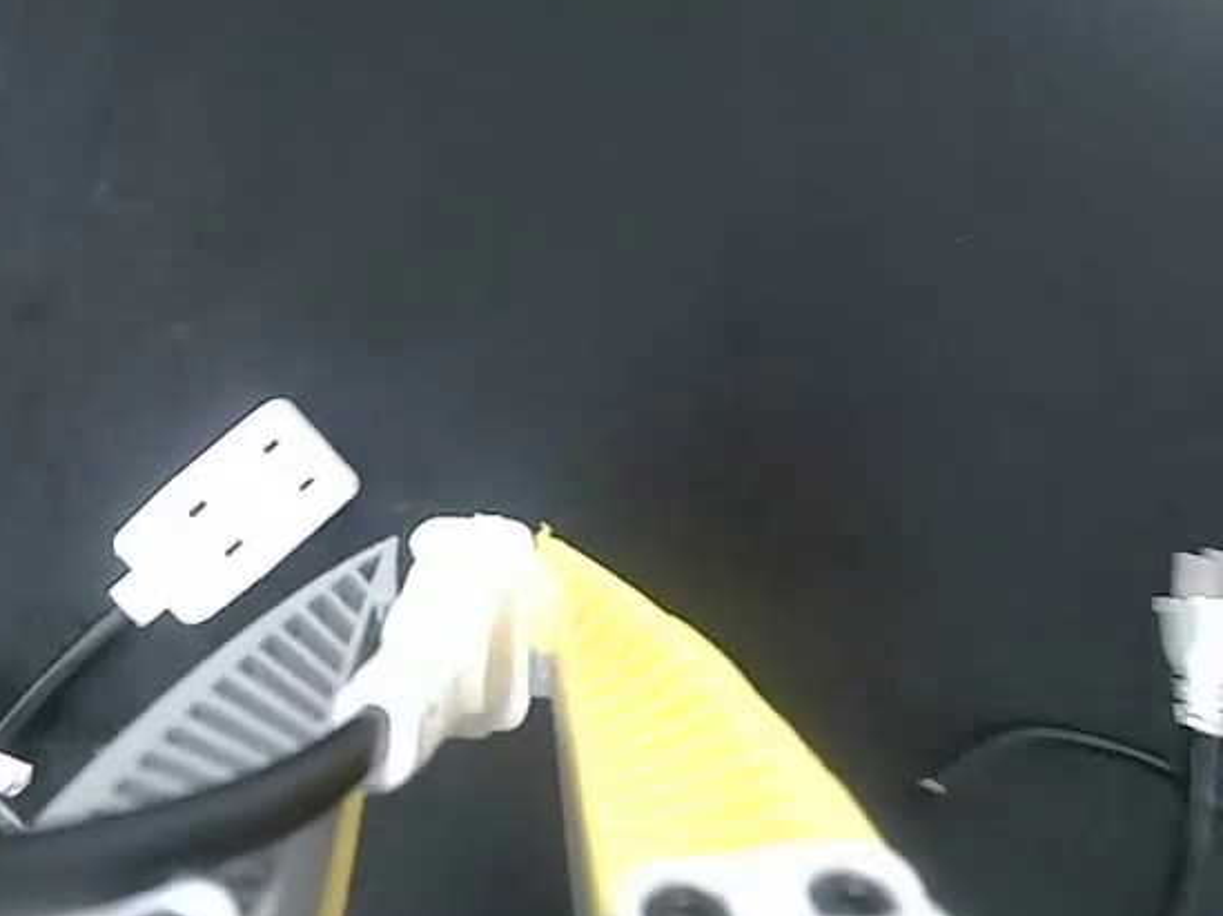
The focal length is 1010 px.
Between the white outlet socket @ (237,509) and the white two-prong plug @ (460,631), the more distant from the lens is the white outlet socket.
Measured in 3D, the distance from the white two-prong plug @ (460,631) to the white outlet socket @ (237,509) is 5.6 in.
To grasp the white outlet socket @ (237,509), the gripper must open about 1.2 in.
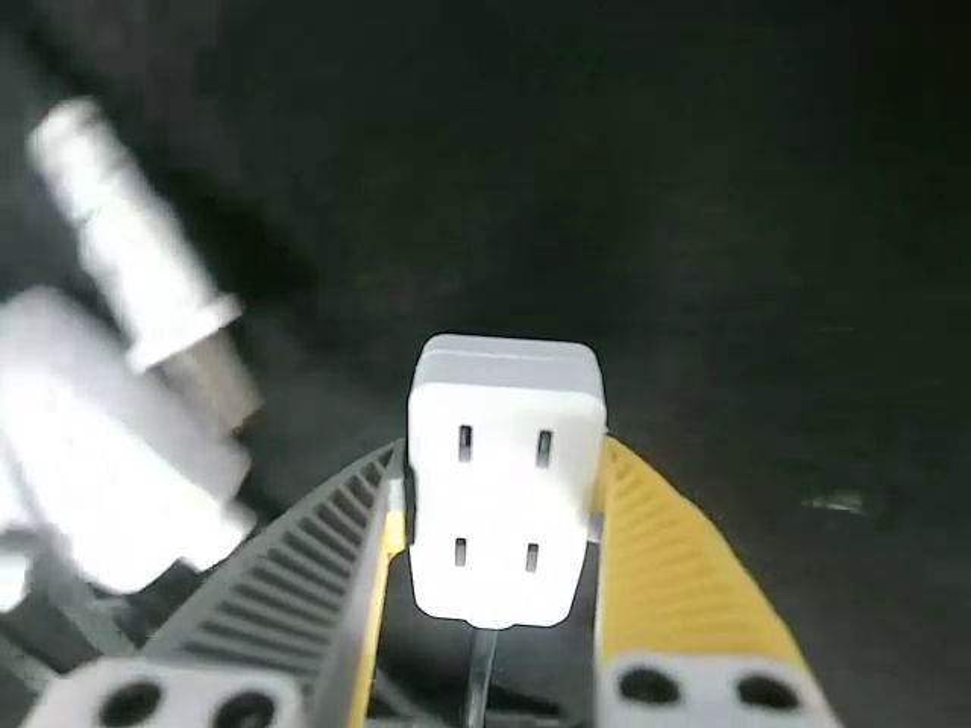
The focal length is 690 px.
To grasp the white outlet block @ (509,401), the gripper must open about 1.2 in.
